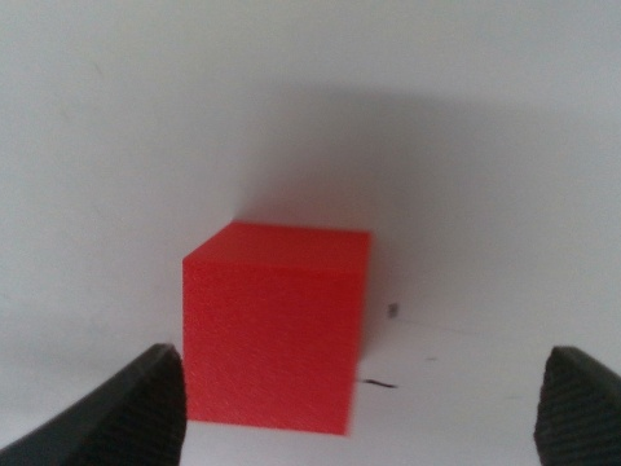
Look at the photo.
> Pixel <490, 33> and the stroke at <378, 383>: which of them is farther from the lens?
The stroke at <378, 383>.
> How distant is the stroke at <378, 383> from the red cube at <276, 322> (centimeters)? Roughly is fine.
7 cm.
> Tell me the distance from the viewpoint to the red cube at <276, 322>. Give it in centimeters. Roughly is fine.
15 cm.
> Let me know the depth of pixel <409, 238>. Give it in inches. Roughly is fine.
8 in.
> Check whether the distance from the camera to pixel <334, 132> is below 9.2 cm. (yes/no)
No.
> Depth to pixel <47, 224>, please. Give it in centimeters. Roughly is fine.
21 cm.
